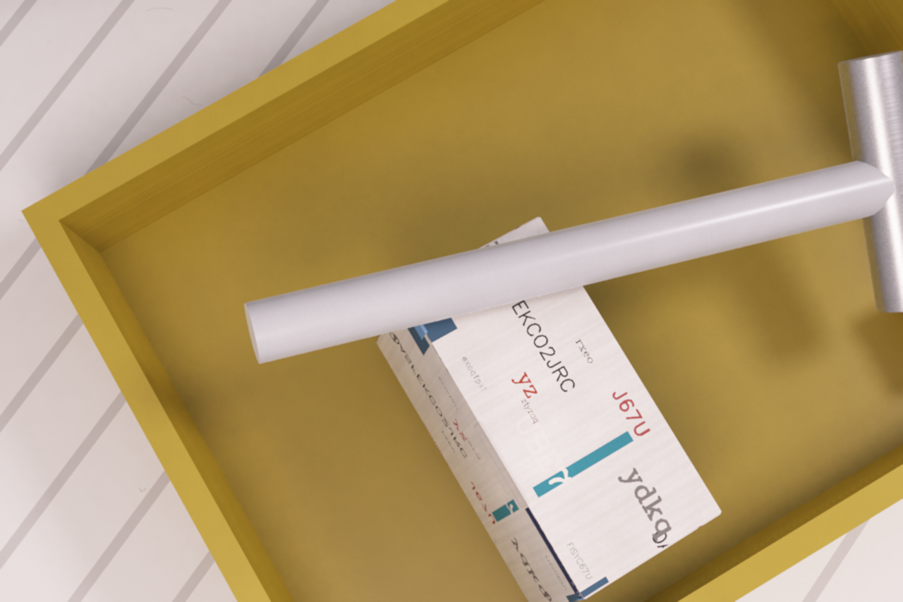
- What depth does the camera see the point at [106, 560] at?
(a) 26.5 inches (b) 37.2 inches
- a
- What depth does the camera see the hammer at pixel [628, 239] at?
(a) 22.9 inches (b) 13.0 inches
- a
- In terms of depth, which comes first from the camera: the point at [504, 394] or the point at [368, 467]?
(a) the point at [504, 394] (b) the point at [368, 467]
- a
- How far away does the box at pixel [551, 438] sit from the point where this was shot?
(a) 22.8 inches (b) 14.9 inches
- a
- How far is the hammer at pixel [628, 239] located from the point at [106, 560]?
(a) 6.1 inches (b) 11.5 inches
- b
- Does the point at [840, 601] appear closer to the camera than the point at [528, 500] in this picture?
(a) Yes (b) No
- b
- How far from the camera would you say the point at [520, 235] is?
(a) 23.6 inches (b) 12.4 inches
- a
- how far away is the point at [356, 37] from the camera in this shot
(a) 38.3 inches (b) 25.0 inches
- b
